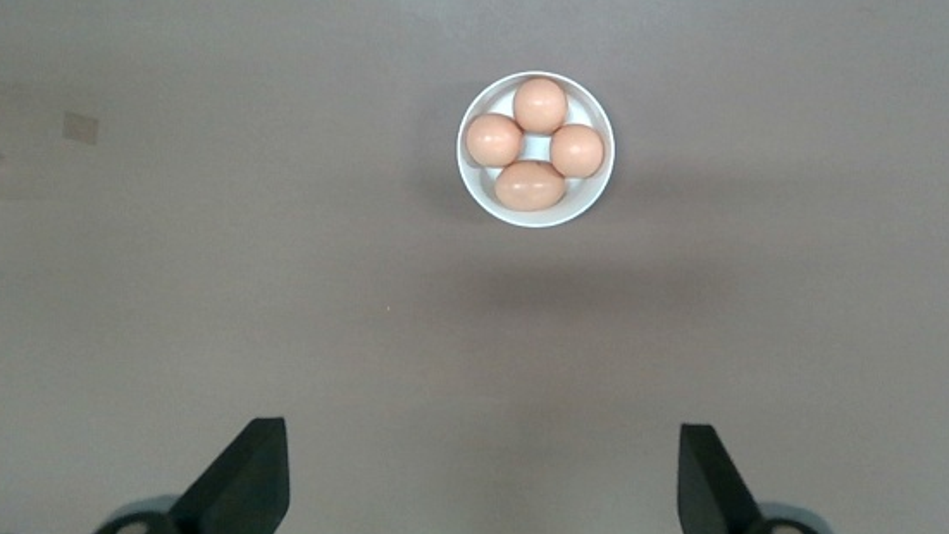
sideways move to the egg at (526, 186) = right: 1 centimeter
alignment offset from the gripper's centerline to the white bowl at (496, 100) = left: 1 centimeter and up: 9 centimeters
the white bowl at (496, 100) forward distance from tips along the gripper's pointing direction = 38 centimeters
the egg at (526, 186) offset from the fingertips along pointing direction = 36 centimeters
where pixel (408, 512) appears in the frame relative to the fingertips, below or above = below
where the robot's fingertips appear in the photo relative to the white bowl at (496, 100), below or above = below
